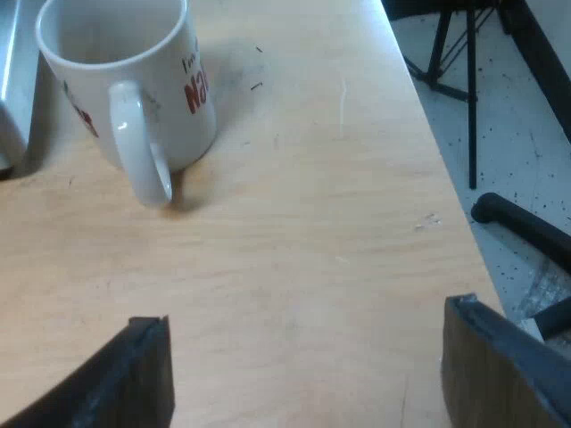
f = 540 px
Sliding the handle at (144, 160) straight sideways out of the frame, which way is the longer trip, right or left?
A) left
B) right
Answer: B
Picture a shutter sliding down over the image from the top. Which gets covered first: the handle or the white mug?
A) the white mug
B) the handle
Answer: A
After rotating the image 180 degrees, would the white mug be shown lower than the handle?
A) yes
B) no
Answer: A
